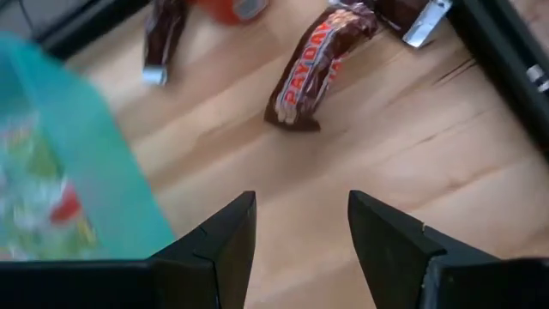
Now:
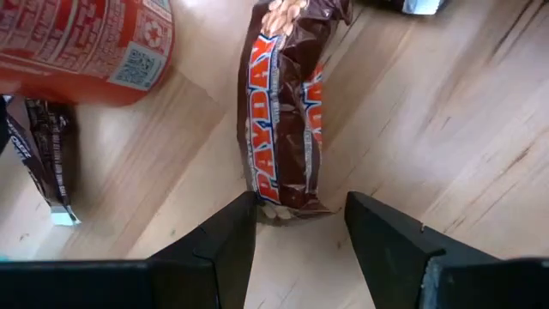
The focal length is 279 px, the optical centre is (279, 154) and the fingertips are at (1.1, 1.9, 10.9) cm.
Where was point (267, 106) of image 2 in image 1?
[315, 54]
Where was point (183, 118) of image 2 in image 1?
[250, 50]
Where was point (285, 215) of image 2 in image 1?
[290, 119]
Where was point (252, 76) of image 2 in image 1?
[312, 38]
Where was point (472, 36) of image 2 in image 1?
[431, 68]
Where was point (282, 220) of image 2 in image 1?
[287, 125]
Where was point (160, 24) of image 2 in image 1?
out of view
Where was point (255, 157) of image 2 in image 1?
[292, 79]
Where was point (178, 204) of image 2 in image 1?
[226, 99]
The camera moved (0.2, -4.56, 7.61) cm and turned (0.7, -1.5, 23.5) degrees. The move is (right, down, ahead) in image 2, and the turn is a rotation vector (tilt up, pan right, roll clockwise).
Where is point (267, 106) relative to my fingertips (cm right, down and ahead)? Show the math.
Match in image 1: (315, 54)
Lens distortion: small
With the camera's turn undone = (315, 54) rotated by (-0.7, 1.5, -23.5) degrees = (280, 50)
Disparity in y = 50 - 106 = -56 px
Pixels from centre = 50 - 154 = -104 px
Depth = (focal length × move down - pixels from centre × move ahead) / disparity = (279 × (-4.56) - (-104) × 7.61) / (-56) = (-1272.24 - (-791.44)) / (-56) = -480.8 / (-56) = 8.6 cm
Right of the camera = (x - centre x) × depth / focal length = (267 - 279) × 8.6 / 279 = -0.4 cm
Down from the camera = (y - centre y) × depth / focal length = (106 - 154) × 8.6 / 279 = -1.5 cm
From the fingertips = (right, down, depth) - fingertips = (-0.4, -1.5, 8.6) - (1.1, 1.9, 10.9) = (-1.5, -3.4, -2.3) cm
Would closing now pinch that exact spot? no
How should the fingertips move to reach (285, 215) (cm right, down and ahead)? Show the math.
Match in image 1: (290, 119)
Lens distortion: small
With the camera's turn undone = (290, 119) rotated by (-0.7, 1.5, -23.5) degrees = (283, 119)
Disparity in y = 119 - 215 = -96 px
Pixels from centre = 119 - 154 = -35 px
Depth = (focal length × move down - pixels from centre × move ahead) / disparity = (279 × (-4.56) - (-35) × 7.61) / (-96) = (-1272.24 - (-266.35)) / (-96) = -1005.89 / (-96) = 10.5 cm
Right of the camera = (x - centre x) × depth / focal length = (285 - 279) × 10.5 / 279 = 0.2 cm
Down from the camera = (y - centre y) × depth / focal length = (215 - 154) × 10.5 / 279 = 2.3 cm
From the fingertips = (right, down, depth) - fingertips = (0.2, 2.3, 10.5) - (1.1, 1.9, 10.9) = (-0.9, 0.4, -0.4) cm
Would closing now pinch that exact spot? yes
